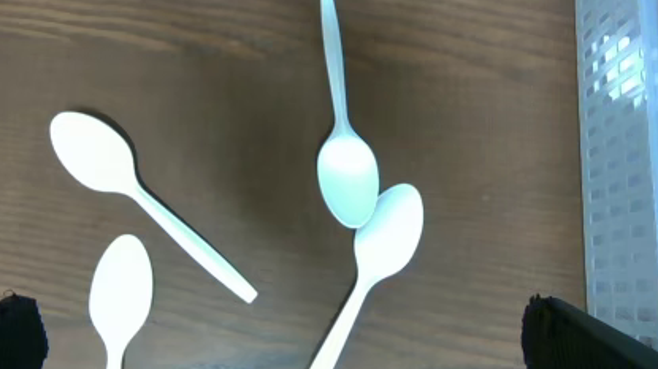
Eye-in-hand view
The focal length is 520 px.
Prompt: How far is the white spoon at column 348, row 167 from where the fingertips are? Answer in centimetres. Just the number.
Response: 22.7

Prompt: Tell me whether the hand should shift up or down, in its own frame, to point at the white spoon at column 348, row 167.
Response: down

